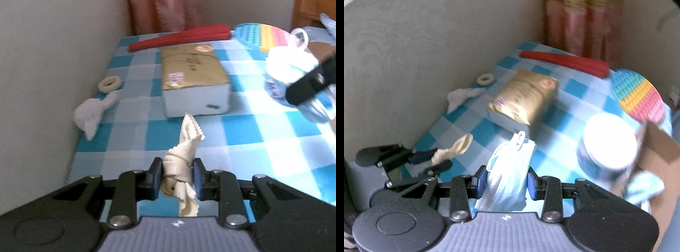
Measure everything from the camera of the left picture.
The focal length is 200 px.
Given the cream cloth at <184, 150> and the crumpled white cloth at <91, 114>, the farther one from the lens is the crumpled white cloth.
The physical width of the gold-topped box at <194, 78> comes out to 9.2 cm.
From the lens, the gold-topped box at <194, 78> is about 26.8 cm away.
